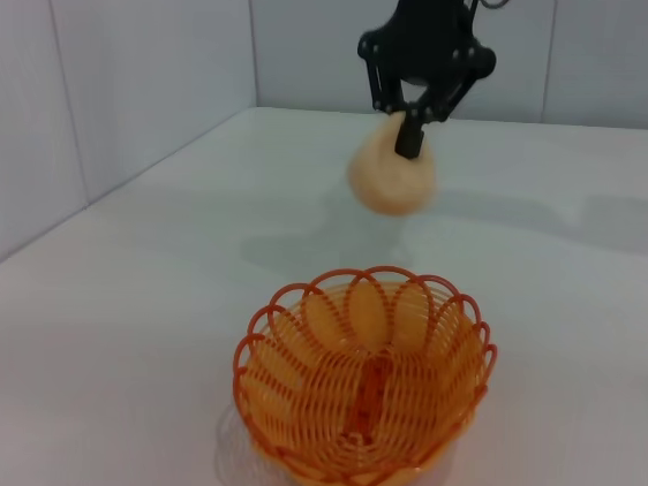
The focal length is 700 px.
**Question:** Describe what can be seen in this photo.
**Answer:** A black gripper reaches in from the top, holding a smooth, pale tan, rounded object above a plain white surface. Below it sits an open orange woven basket with a looped rim. Plain, pale panels stand behind and to the left.

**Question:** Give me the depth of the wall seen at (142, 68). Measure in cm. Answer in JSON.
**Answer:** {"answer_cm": 71.2}

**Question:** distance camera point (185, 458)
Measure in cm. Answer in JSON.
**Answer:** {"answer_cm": 36.5}

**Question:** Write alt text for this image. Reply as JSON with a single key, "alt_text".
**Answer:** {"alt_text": "A black robotic gripper holding a pale tan rounded item over a white surface, with an orange woven basket in the foreground."}

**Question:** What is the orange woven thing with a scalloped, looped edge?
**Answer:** A basket

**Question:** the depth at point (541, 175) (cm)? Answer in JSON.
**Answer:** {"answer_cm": 72.8}

